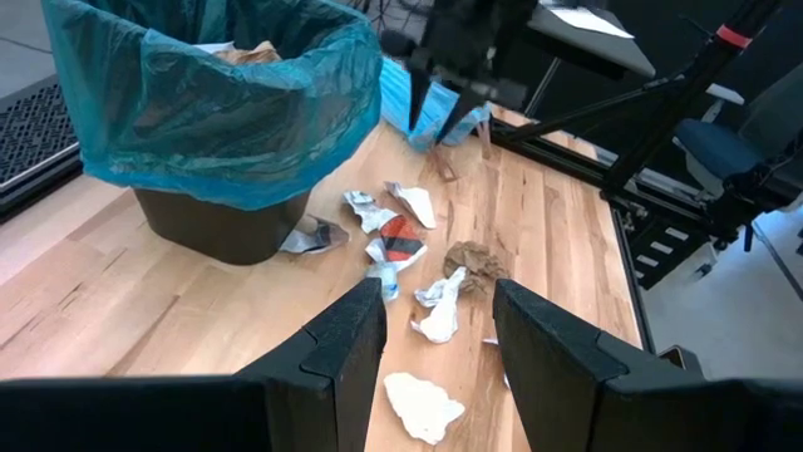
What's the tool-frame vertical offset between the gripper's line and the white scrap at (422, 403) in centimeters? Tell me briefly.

Estimate: 22.8 cm down.

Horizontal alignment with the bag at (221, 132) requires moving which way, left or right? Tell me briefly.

Looks like left.

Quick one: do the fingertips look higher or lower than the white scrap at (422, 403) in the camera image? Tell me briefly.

In the camera image, the fingertips appear higher than the white scrap at (422, 403).

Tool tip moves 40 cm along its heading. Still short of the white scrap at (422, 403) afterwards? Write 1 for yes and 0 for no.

0

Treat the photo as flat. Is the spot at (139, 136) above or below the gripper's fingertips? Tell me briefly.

In the photo, the spot at (139, 136) is above the gripper's fingertips.

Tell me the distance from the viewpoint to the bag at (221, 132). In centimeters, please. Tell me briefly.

Roughly 28.1 cm from the viewpoint.

